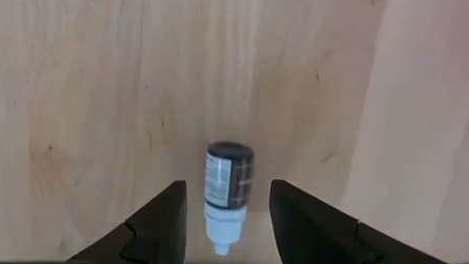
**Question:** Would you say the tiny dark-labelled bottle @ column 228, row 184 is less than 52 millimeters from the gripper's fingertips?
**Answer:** yes

